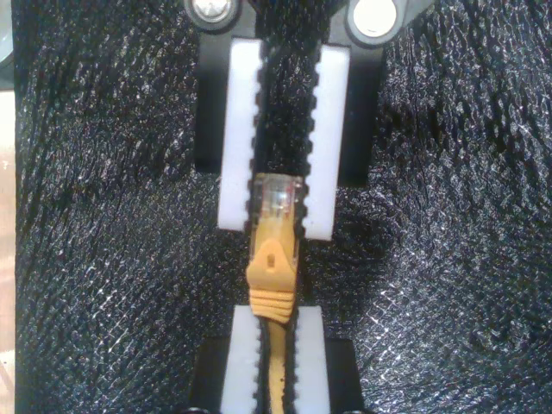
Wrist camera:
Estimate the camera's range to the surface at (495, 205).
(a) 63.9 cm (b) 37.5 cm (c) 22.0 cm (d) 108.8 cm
b
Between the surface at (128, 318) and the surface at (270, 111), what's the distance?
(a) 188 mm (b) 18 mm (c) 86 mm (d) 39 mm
a
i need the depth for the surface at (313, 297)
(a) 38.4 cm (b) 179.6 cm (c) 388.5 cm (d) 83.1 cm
a
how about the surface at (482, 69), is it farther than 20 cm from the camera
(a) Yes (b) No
a
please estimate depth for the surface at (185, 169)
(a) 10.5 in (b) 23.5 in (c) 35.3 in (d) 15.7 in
d
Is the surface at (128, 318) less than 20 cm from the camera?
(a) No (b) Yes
a
